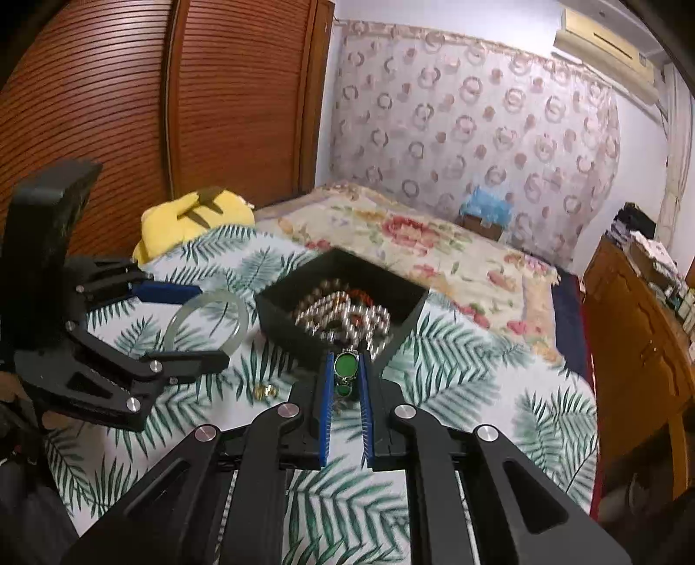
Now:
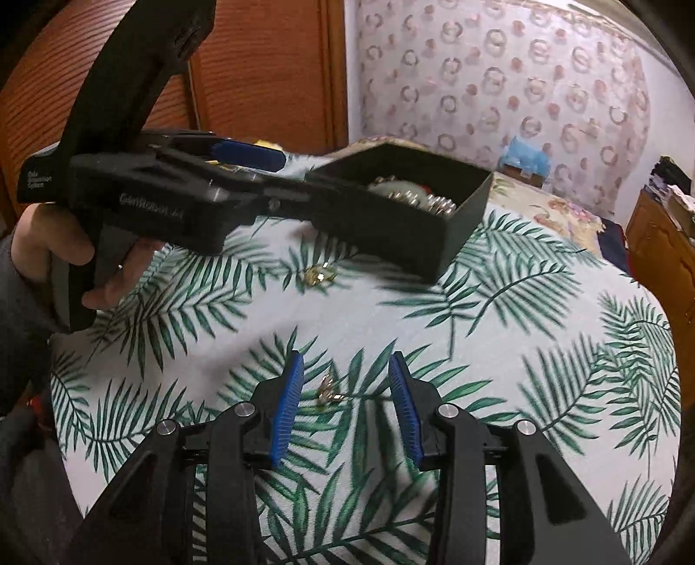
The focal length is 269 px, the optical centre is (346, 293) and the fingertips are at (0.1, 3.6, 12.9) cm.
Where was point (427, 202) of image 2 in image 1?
[362, 319]
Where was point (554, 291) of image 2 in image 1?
[468, 401]
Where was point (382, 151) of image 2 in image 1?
[327, 258]
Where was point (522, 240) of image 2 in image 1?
[450, 347]
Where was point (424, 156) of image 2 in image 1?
[366, 266]
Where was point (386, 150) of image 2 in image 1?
[329, 256]
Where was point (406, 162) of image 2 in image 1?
[349, 269]
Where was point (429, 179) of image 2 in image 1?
[371, 285]
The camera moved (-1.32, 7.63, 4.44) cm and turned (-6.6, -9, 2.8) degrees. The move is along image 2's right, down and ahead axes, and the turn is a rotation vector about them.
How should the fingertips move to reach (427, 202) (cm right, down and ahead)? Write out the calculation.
Same point in image 1: (362, 319)
Lens distortion: too large to triangulate
Depth by eye ≈ 21.0 cm
Right of the camera ≈ 6.9 cm
Down from the camera ≈ -7.7 cm
Offset = (right, down, depth) - fingertips = (6.9, -7.7, 21.0) - (0.1, 3.6, 12.9) = (6.8, -11.3, 8.1) cm
If I closed now, would that point be between the fingertips? no
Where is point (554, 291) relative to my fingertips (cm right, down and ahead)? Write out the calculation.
Same point in image 1: (468, 401)
Lens distortion: too large to triangulate
Depth by eye ≈ 17.6 cm
Right of the camera ≈ 17.5 cm
Down from the camera ≈ -0.1 cm
Offset = (right, down, depth) - fingertips = (17.5, -0.1, 17.6) - (0.1, 3.6, 12.9) = (17.4, -3.7, 4.7) cm
If I closed now, would that point be between the fingertips? no
